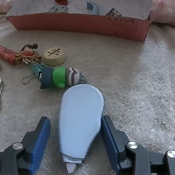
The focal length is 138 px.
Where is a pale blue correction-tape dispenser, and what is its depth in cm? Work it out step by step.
Position in the image: (80, 120)
Edge pixels: (58, 125), (98, 132)
Apparent span = sqrt((98 - 58)^2 + (132 - 125)^2) = 41 px
Physical span ≈ 3.4 cm
Distance from the camera = focal length * physical span / apparent span = 138 * 3.4 / 41 = 11.4 cm
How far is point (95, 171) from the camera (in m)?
0.096
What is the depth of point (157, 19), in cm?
23.8
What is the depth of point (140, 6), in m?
0.233
